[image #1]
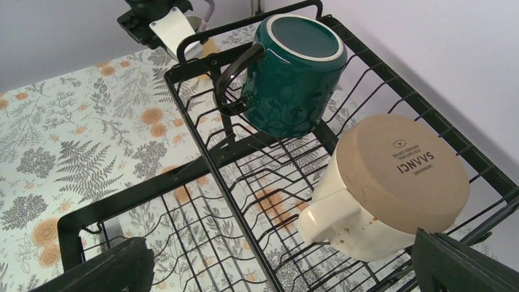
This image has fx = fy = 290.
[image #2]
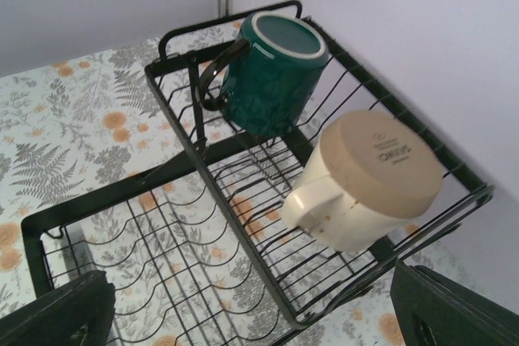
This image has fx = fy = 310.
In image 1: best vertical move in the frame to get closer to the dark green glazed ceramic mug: up
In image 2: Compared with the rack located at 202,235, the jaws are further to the right in the image.
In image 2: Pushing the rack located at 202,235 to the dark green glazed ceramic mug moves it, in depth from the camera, closer
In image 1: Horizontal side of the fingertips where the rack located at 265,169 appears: left
